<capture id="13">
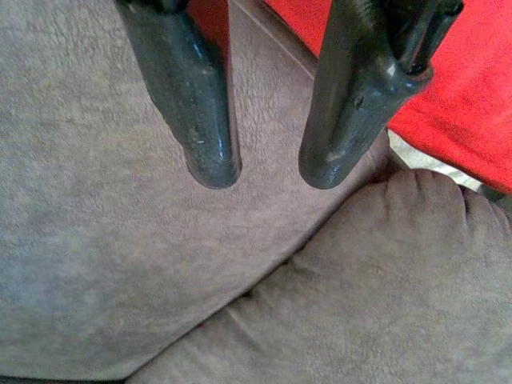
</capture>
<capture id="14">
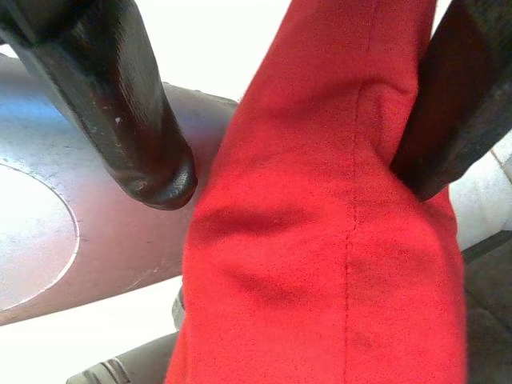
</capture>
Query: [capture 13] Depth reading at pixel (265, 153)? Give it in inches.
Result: 9.8 inches
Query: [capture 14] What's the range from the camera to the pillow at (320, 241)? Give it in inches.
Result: 2.9 inches
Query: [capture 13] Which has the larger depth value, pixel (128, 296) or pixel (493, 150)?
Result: Pixel (128, 296)
